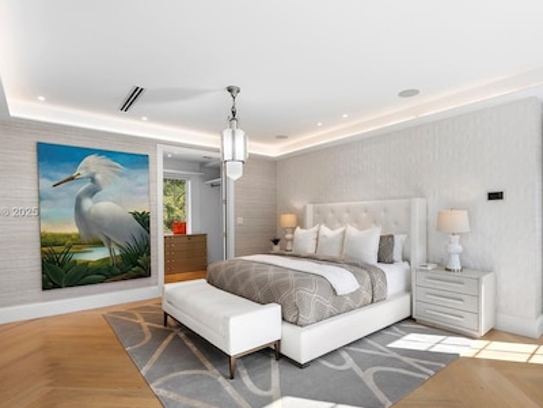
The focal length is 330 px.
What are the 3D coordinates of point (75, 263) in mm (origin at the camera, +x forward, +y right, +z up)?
(4602, -2556, -790)

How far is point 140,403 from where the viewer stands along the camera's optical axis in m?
2.30

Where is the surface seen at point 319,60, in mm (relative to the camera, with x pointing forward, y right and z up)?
(2909, 441, 1250)

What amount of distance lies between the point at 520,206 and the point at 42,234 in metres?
5.58

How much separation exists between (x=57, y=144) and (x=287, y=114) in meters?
2.97

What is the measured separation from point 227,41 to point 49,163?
315 centimetres

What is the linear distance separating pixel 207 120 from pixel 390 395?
394cm

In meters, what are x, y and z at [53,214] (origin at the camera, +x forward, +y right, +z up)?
(4.47, -2.73, -0.14)

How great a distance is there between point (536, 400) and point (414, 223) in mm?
2238

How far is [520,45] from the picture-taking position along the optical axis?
8.25 feet

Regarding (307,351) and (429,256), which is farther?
(429,256)

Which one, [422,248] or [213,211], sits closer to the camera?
[422,248]

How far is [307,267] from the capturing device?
3436 mm

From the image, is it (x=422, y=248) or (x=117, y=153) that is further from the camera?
(x=117, y=153)

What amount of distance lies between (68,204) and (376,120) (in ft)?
14.1

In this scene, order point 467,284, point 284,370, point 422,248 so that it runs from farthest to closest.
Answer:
point 422,248
point 467,284
point 284,370

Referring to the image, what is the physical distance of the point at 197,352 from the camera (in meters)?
3.07

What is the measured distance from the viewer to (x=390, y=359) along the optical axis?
109 inches

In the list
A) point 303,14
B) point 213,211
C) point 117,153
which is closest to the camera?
point 303,14

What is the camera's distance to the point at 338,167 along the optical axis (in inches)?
211

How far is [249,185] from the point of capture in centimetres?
633

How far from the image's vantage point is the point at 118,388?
251 centimetres

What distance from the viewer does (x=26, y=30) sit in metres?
2.55
